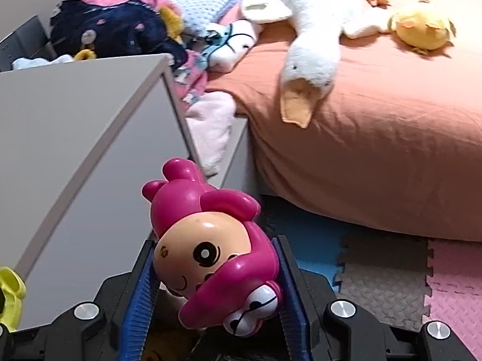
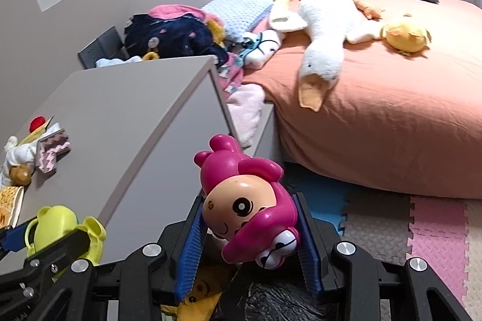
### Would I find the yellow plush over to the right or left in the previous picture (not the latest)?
right

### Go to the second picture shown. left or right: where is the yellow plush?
right

